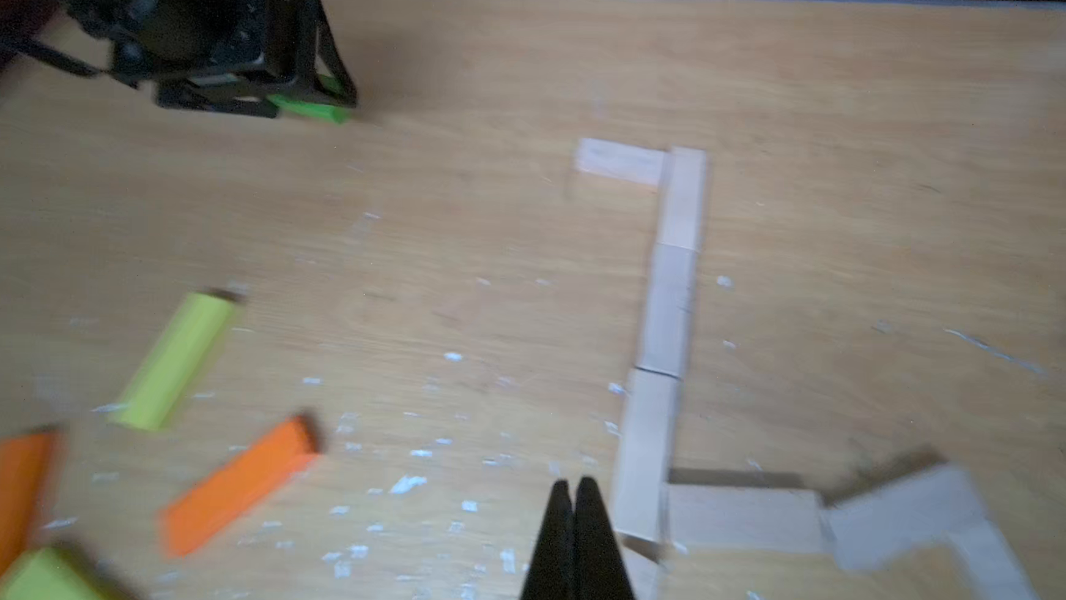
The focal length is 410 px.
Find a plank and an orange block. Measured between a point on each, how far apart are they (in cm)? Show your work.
Plank: pixel (728, 518), depth ≈ 24.3 cm
Orange block: pixel (238, 485), depth ≈ 25.8 cm
Gap in the image plane ≈ 30.2 cm
Depth gap = 25.8 − 24.3 = 1.5 cm
Distance = √(gap in the image plane² + depth gap²) = √(30.2² + 1.5²) = 30.2 cm
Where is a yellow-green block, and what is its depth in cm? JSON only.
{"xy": [173, 363], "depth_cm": 29.8}
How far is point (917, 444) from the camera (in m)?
0.26
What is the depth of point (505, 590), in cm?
24.1
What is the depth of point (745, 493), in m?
0.24
